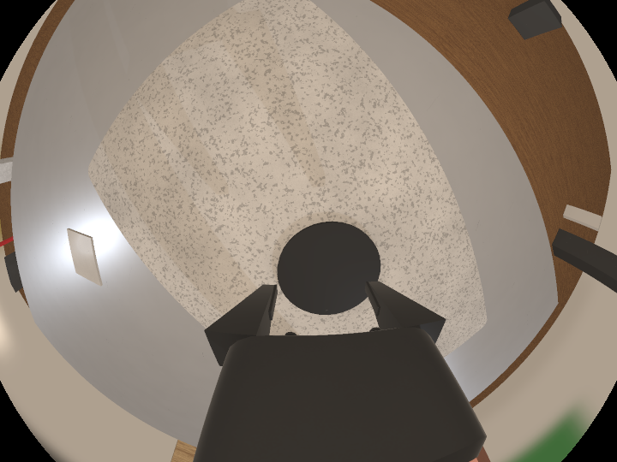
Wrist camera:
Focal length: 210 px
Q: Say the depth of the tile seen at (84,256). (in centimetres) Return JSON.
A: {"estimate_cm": 16.4}
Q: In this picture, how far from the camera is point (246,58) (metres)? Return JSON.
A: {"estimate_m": 0.124}
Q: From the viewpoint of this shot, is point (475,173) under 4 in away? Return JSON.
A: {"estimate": false}
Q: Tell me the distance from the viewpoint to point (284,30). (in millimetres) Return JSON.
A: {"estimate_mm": 117}
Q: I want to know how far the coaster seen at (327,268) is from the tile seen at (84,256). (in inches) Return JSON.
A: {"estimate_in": 12.0}
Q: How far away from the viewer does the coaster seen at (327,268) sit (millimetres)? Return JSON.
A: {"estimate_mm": 174}
